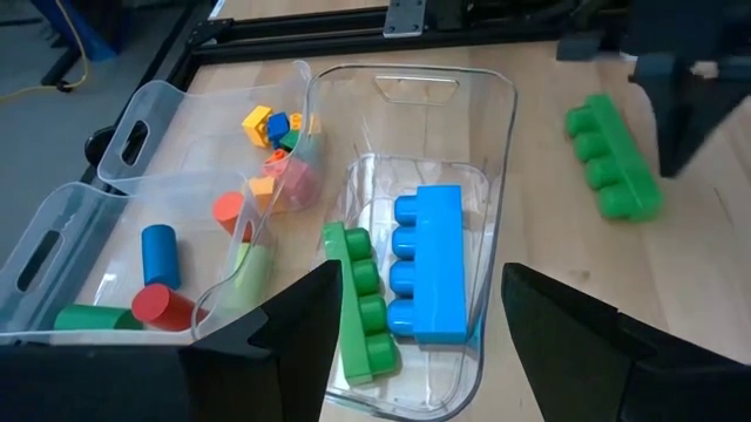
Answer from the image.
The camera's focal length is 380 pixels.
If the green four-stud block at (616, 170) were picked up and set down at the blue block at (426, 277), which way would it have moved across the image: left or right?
left
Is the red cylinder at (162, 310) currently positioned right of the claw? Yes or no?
no
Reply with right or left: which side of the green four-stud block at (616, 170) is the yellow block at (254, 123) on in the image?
left
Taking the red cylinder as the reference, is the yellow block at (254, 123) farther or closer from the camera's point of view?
farther
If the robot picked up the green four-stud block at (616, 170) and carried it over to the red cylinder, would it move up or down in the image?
down
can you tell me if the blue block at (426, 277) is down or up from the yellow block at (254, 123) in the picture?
down
